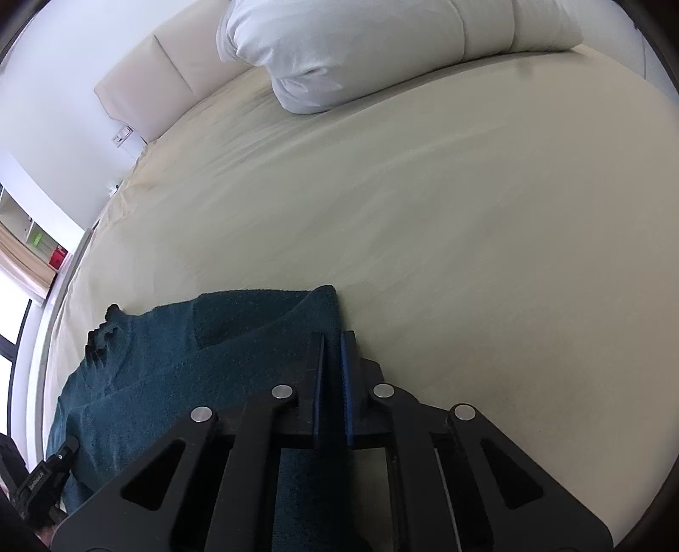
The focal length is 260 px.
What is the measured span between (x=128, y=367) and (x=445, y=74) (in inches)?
19.86

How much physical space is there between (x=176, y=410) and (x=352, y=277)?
0.151 meters

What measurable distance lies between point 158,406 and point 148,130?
1648 millimetres

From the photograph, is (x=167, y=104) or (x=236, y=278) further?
(x=167, y=104)

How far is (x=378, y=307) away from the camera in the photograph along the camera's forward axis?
5.52 inches

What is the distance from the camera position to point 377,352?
0.418 feet

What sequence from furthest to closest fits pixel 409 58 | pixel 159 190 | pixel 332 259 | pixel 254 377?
pixel 159 190, pixel 409 58, pixel 332 259, pixel 254 377

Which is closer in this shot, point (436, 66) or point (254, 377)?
point (254, 377)

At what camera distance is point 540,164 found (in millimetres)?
141

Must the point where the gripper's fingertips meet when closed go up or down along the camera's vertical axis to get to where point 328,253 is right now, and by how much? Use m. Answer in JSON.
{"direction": "up", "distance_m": 0.049}

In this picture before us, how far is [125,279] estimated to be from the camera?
29.2 cm

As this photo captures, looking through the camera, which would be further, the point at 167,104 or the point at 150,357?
the point at 167,104

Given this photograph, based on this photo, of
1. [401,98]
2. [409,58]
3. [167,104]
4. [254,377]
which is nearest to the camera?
[254,377]

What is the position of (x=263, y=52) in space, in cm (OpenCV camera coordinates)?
(-7.5, -23.8, 20.2)

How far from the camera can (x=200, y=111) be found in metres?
0.900

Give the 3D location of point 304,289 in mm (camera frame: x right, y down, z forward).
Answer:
(-18, 10, 164)

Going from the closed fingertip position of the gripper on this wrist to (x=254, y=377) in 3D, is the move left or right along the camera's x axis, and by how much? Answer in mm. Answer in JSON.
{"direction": "left", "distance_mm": 44}

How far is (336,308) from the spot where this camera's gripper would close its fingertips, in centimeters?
2.2

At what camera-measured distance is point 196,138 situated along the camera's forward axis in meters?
0.581

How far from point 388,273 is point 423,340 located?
4.5cm

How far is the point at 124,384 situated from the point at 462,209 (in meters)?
0.322

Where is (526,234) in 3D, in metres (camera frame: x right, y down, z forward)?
(0.116, -0.023, 0.125)

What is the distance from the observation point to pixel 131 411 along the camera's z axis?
0.154 meters

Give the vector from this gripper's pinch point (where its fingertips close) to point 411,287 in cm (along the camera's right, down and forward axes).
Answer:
(4.2, -2.8, 0.9)

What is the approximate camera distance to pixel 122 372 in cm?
18.9

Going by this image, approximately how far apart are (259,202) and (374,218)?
4.71 inches

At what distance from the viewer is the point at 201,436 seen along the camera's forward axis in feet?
0.198
